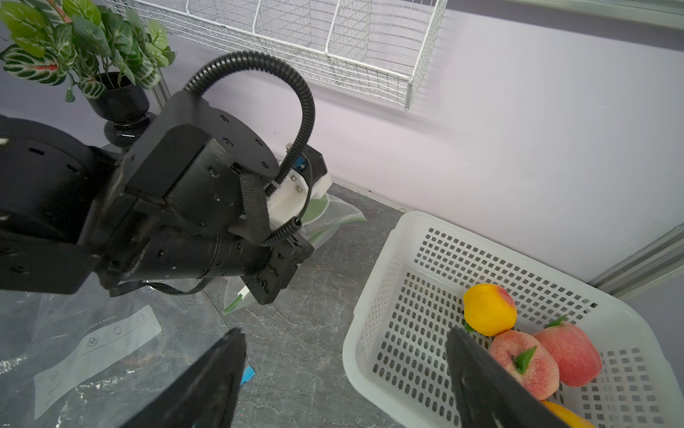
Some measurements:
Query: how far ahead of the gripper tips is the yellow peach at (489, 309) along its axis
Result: 0.187 meters
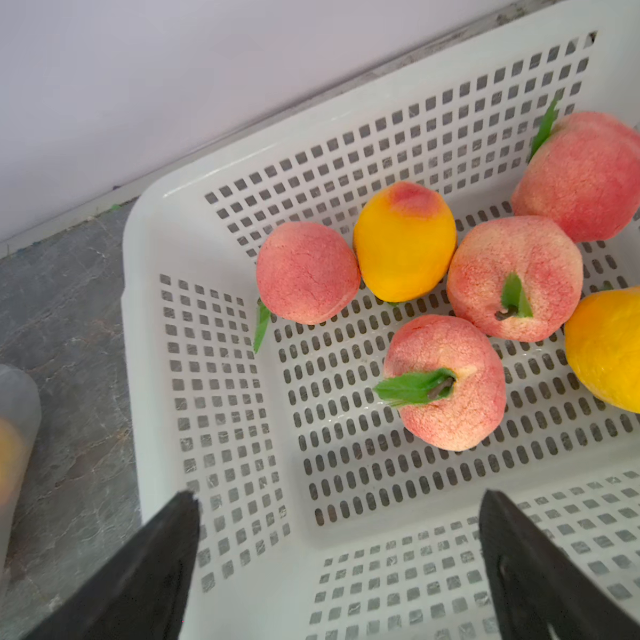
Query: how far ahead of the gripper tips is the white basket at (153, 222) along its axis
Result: 0.157 meters
